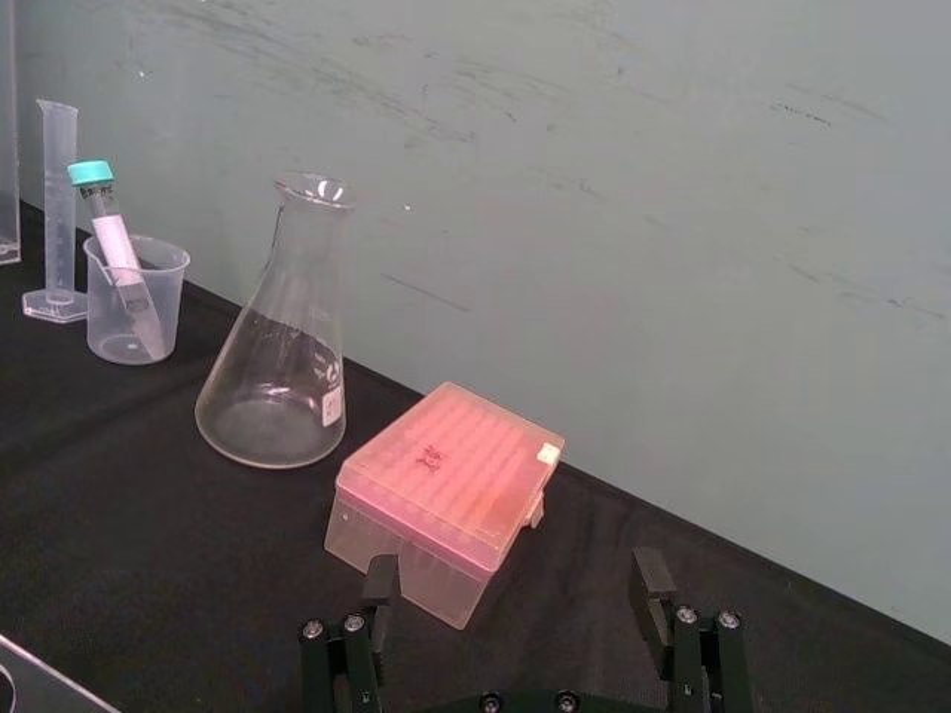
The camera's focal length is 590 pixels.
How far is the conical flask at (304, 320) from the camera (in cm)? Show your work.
Real size ≈ 15.3 cm
Edges: (252, 466), (350, 193)
Size in pixels = √((350 - 252)² + (466 - 193)²) = 290 px
Distance = focal length · real size / size in pixels = 590 · 15.3 / 290 = 31.1 cm
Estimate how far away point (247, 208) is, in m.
0.744
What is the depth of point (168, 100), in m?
0.731
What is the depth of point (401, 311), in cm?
71.5
